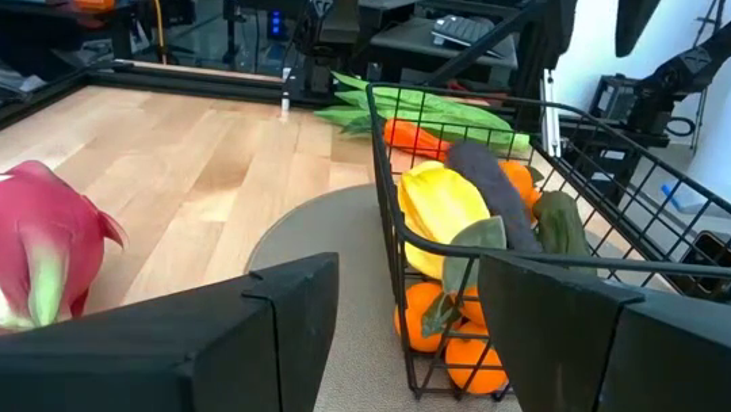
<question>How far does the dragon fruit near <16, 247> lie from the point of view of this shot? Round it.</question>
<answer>0.26m</answer>
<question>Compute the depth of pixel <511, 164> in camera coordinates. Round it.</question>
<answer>0.43m</answer>
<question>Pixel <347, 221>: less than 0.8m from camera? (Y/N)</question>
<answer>Y</answer>
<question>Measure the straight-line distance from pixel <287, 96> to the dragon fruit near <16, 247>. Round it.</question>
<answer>0.51m</answer>
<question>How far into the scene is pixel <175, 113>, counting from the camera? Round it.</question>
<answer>0.64m</answer>
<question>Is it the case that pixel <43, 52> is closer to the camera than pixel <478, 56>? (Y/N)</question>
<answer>N</answer>
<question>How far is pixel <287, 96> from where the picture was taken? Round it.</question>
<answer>0.72m</answer>
